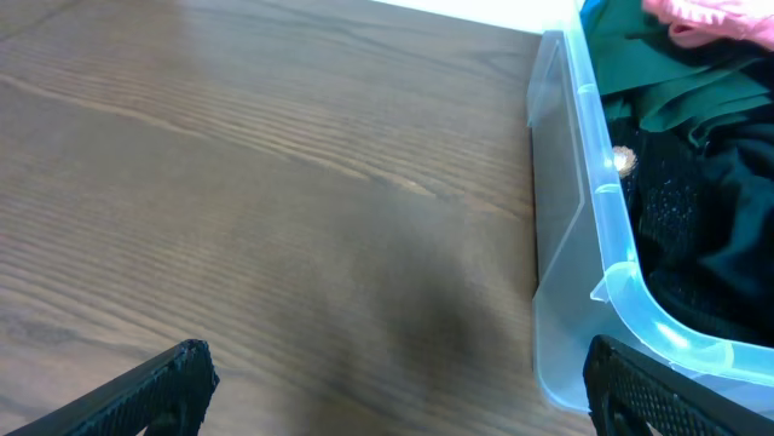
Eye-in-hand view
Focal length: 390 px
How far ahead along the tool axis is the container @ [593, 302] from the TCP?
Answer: 7.0 centimeters from the fingertips.
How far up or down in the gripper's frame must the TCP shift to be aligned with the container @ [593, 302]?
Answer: The gripper should go 3.8 centimeters down.
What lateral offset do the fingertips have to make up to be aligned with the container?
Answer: Probably 9.1 centimeters to the right.
